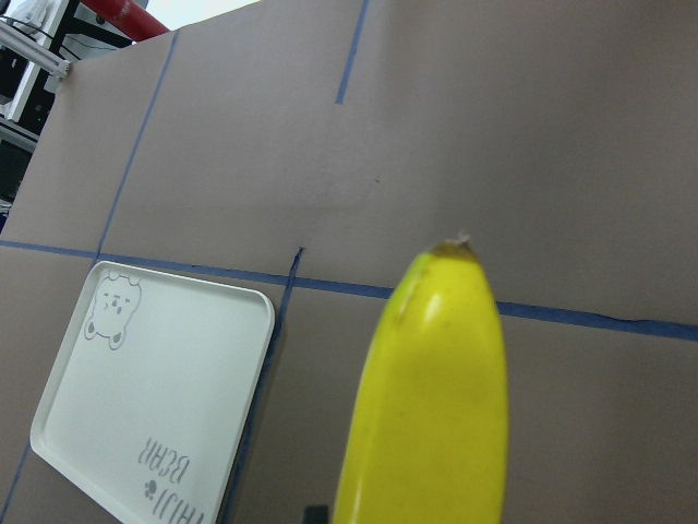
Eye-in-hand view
Input: Who is nearer to the camera, the surface at (337,95) or the surface at (497,37)?
Output: the surface at (497,37)
Input: How far does the surface at (435,133) lie from the point of view of this shot?
Output: 47 cm
Input: Say the depth of the surface at (101,85).
Output: 96 cm
Input: Depth-wise, which is further back, the surface at (148,295) or the surface at (432,124)?
Output: the surface at (148,295)
Input: the depth at the surface at (310,205)?
Output: 54 cm
Input: How far are the surface at (310,205) and the surface at (497,37) from each other?
Output: 24 cm
